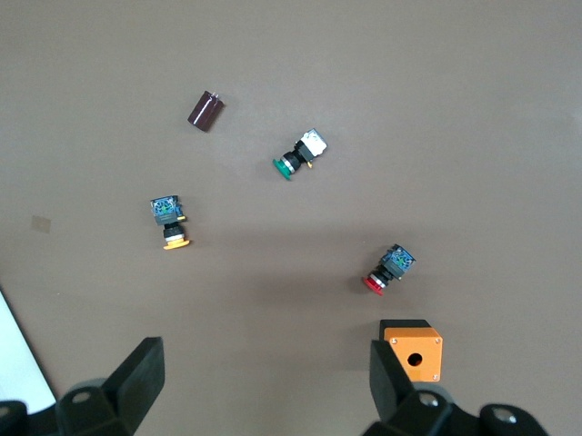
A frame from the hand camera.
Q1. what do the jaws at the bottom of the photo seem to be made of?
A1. they look like hard plastic or metal.

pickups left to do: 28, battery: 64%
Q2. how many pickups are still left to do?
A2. there are 28 pickups left to do.

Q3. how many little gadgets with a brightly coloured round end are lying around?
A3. there are three of them.

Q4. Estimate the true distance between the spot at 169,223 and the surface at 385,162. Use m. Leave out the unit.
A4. 0.339

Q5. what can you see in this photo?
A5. small gadgets with coloured ends, a dark brown cylinder, an orange box, black gripper jaws

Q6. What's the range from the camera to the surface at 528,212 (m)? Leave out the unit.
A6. 0.543

